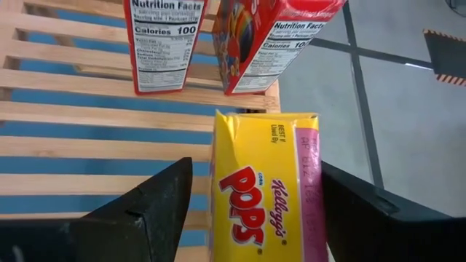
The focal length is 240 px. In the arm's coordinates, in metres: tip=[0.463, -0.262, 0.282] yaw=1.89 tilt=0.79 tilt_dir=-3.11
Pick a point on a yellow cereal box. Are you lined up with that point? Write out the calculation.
Yellow cereal box: at (266, 190)
Where the gripper would land if lowered straight down: (253, 168)
Error right in the picture ≈ -0.004 m
Error up in the picture ≈ -0.013 m
Picture right, in the arm's axes = (cos(yaw), sin(yaw)) = (cos(1.89), sin(1.89)) = (-0.314, 0.949)
Picture up, in the arm's axes = (-sin(yaw), cos(yaw)) = (-0.949, -0.314)
Move = error right * picture right + error up * picture up = -0.004 * (-0.314, 0.949) + (-0.013) * (-0.949, -0.314) = (0.014, 0.000) m
New position = tip + move = (0.463, -0.262) + (0.014, 0.000) = (0.477, -0.262) m
Distance to move = sqrt(0.014^2 + 0.000^2) = 0.014 m
Lined up (within 0.02 m)? 0.014 < 0.02, so yes
